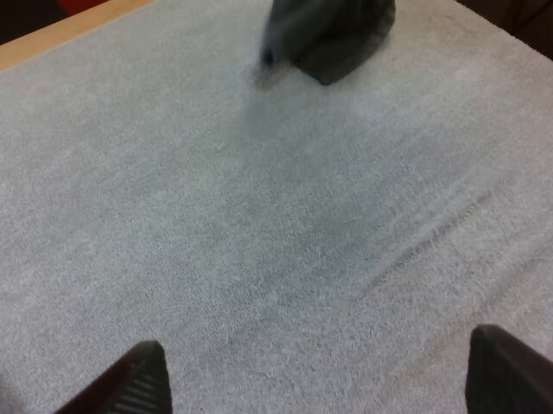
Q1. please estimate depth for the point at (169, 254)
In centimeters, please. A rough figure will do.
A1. 42

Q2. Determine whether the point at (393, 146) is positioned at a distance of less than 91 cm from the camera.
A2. yes

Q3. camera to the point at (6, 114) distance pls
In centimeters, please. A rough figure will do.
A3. 48

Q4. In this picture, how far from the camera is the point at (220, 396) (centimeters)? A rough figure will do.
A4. 37

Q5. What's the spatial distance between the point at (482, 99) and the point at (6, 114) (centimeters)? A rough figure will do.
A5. 45

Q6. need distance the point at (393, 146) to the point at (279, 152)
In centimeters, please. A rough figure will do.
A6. 11

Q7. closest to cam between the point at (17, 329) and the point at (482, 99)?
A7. point at (17, 329)

